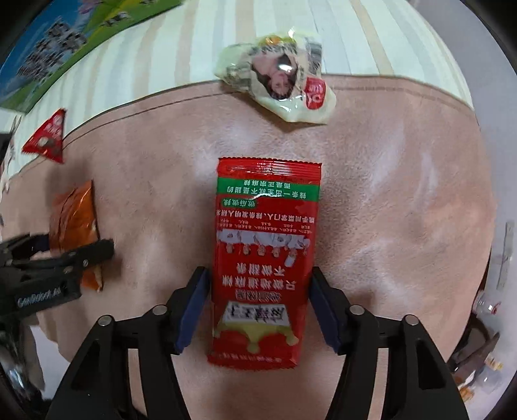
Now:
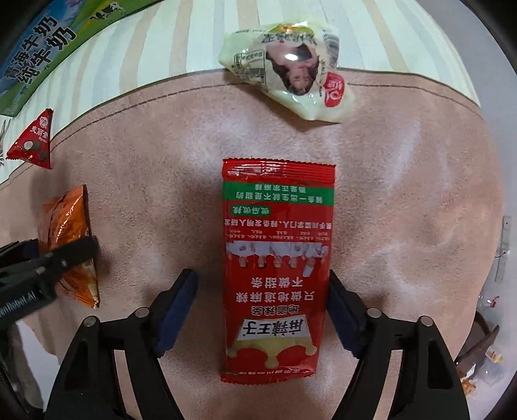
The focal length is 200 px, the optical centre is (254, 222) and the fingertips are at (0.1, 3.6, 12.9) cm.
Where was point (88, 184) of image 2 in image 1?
[97, 179]
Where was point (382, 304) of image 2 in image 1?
[369, 301]
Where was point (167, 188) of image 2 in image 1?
[169, 183]
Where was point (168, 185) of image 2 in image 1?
[170, 180]
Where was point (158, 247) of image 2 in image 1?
[157, 235]
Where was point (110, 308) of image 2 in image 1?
[113, 291]
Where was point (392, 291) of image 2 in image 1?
[378, 289]
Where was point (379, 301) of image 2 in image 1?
[367, 299]
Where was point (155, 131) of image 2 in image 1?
[161, 133]
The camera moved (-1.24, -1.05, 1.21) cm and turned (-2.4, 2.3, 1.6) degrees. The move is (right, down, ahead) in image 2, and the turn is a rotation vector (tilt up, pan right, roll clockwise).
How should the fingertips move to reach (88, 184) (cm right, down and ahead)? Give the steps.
Same point in image 1: (97, 179)
Lens distortion: too large to triangulate
Depth ≈ 11.8 cm
Right of the camera ≈ -13.5 cm
Down from the camera ≈ -3.1 cm
Offset = (right, down, depth) − fingertips = (-13.5, -3.1, 11.8) − (0.1, 3.6, 12.9) = (-13.6, -6.7, -1.1) cm
Is that point where the fingertips would close? no
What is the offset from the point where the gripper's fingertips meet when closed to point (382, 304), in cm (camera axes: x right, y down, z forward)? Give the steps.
Same point in image 1: (369, 301)
Lens distortion: too large to triangulate
Depth ≈ 11.4 cm
Right of the camera ≈ 9.2 cm
Down from the camera ≈ 5.9 cm
Offset = (right, down, depth) − fingertips = (9.2, 5.9, 11.4) − (0.1, 3.6, 12.9) = (9.1, 2.3, -1.5) cm
Is that point where the fingertips would close? no
